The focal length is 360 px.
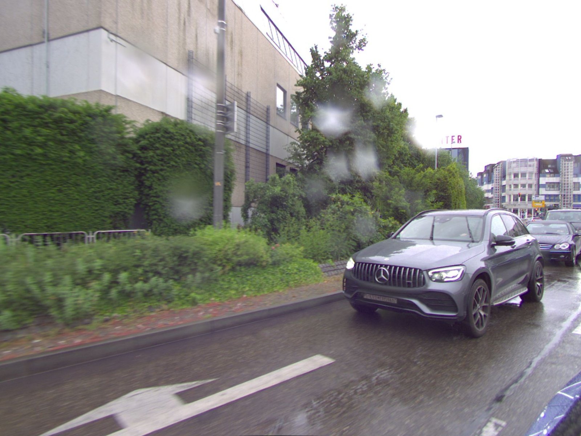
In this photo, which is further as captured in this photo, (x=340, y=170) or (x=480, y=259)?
(x=340, y=170)

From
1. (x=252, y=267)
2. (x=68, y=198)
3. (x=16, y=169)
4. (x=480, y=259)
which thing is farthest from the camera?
(x=68, y=198)

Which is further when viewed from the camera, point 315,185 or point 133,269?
point 315,185

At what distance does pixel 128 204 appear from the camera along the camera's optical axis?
1081 cm

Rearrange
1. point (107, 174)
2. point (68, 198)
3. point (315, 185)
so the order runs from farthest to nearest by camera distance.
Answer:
point (315, 185), point (107, 174), point (68, 198)

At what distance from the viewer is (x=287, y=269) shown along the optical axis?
7.31 metres

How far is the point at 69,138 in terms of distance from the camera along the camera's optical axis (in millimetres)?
8142

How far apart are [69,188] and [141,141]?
2.05 m

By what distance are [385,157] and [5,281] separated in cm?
2710

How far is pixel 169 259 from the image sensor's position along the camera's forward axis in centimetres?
552

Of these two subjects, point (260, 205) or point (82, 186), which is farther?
point (260, 205)

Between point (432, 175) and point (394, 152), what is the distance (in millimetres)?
16968

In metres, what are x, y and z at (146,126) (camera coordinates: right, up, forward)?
(-3.90, 2.37, 9.65)

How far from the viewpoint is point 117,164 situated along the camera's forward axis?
903cm

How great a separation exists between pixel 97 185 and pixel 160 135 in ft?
6.72

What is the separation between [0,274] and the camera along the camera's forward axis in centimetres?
418

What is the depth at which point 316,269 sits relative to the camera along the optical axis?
7.88 meters

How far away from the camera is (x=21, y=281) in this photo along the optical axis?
13.8 ft

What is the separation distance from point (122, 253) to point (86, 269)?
49 cm

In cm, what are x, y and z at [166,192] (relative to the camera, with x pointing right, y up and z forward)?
(-341, 67, 978)

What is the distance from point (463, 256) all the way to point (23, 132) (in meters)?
8.62

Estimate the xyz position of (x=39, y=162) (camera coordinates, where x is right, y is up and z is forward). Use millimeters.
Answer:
(-5502, 1162, 7724)

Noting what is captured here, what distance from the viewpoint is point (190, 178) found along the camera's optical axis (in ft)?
33.5
